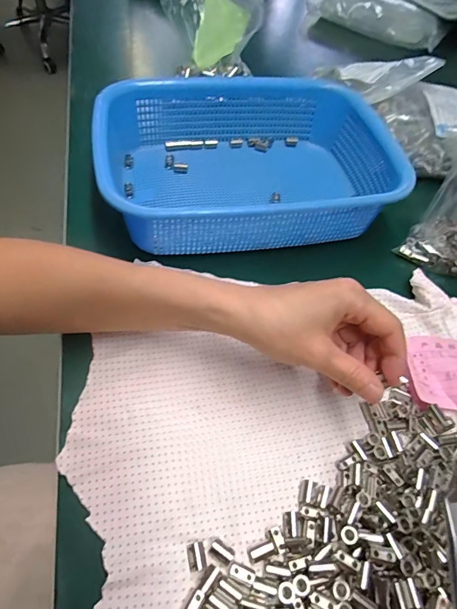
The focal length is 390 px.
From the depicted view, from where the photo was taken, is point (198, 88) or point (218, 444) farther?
point (198, 88)

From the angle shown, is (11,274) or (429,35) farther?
(429,35)

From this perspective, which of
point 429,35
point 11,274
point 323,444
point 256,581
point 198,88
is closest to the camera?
point 256,581

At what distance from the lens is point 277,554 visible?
240 mm

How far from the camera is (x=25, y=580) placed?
33.5 cm

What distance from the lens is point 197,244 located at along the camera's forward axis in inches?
14.16

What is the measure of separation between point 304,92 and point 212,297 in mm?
328

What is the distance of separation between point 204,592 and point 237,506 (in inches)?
1.99

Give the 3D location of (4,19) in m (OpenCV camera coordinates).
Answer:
(-1.189, -1.510, 2.090)

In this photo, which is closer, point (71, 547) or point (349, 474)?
point (71, 547)

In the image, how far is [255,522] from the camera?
25.4 cm

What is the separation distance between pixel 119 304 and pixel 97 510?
0.432 feet

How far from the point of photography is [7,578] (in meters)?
0.33

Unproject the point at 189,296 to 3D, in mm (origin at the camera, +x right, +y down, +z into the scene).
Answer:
(-25, -5, 248)

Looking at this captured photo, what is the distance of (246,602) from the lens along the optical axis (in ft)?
0.73

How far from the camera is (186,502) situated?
25.6 centimetres

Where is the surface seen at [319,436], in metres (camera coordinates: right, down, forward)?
(0.067, 0.098, 0.291)

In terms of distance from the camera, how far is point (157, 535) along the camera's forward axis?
24.4 centimetres

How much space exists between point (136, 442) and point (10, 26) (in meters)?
2.71

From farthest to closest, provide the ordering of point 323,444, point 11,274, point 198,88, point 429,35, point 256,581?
1. point 429,35
2. point 198,88
3. point 323,444
4. point 11,274
5. point 256,581

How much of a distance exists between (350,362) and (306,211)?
151mm

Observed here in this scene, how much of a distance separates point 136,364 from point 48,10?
101.58 inches

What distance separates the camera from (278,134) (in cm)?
48.7
